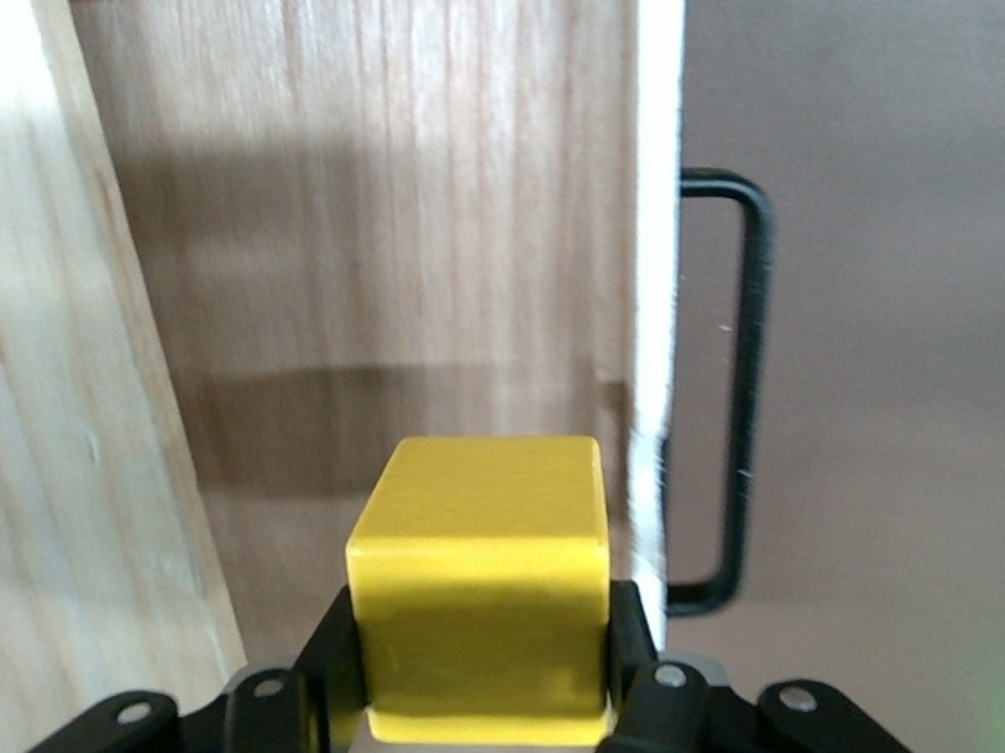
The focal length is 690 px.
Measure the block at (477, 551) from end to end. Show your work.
Real span ≈ 6.4 cm
Edge pixels: (477, 439), (477, 743)
Span in pixels = 743 - 439 = 304 px
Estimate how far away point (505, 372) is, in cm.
27.6
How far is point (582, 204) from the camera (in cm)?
25.2
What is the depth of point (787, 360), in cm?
38.1
